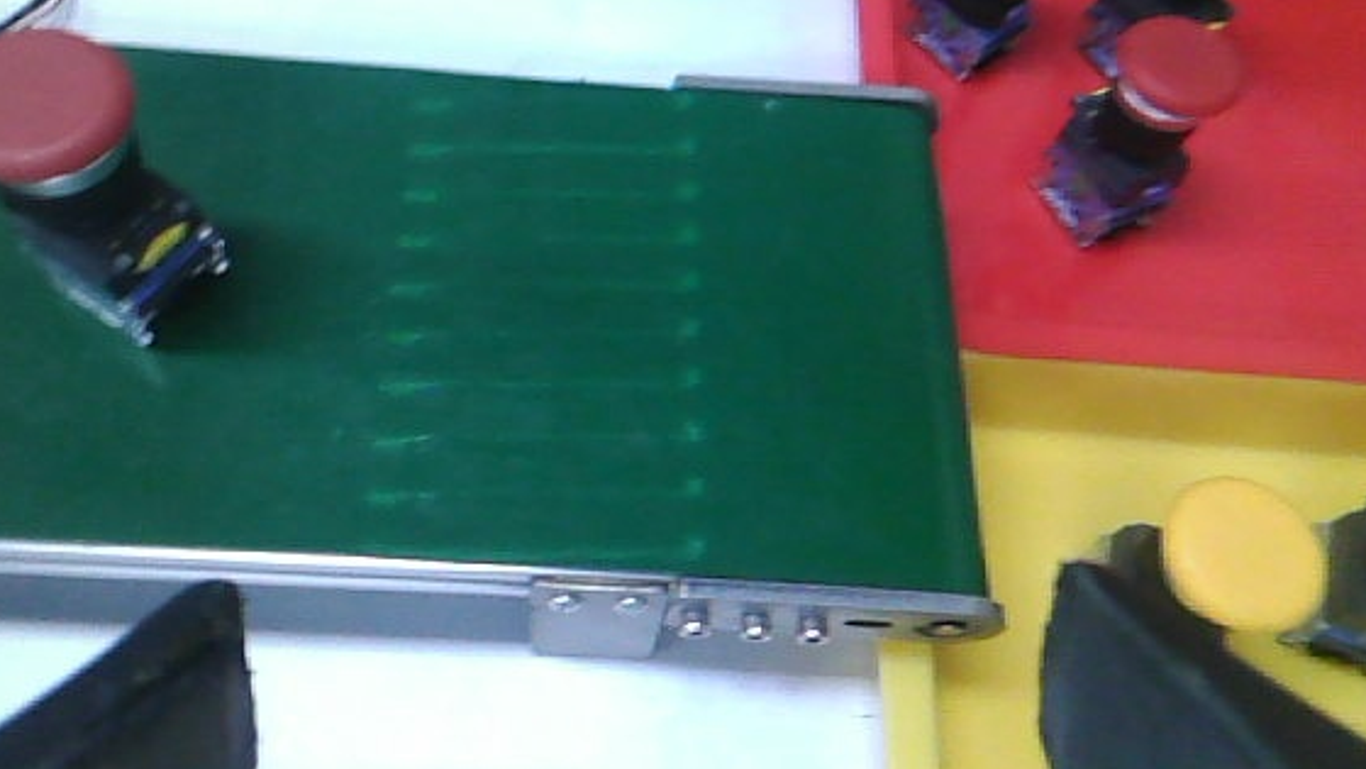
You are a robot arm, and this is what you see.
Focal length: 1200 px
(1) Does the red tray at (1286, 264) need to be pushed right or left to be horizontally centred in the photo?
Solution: left
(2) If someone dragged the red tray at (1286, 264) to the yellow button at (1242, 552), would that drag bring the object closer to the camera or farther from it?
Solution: closer
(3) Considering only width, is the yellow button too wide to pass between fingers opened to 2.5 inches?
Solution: no
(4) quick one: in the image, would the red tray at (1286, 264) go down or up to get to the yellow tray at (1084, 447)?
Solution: down
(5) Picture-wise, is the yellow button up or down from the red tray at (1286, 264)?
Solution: down
